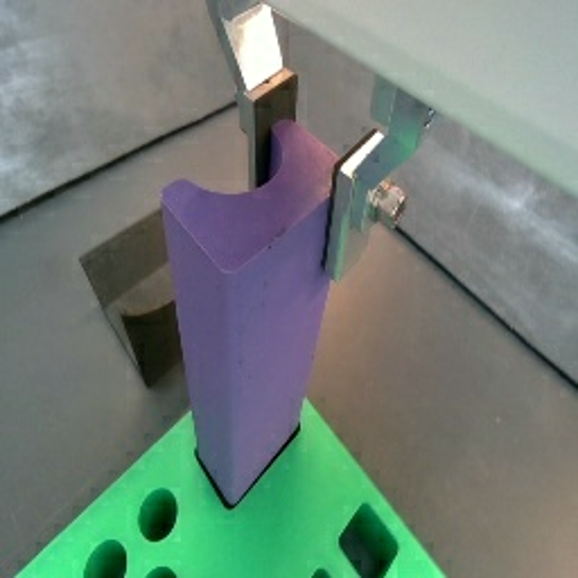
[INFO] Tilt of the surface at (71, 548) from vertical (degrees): 89 deg
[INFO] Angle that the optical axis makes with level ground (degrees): 49 deg
